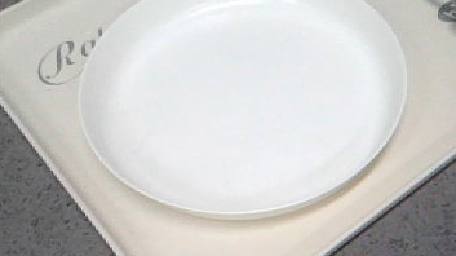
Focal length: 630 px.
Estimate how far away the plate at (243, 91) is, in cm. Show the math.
Physical size ≈ 18.3 cm
Edge pixels: (79, 93), (404, 93)
Size in pixels = 404 − 79 = 325 px
Depth = focal length × physical size / size in pixels = 630 × 18.3 / 325 = 35.5 cm
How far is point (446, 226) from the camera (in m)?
0.322
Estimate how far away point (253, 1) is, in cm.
41.1
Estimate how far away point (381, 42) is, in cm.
37.9
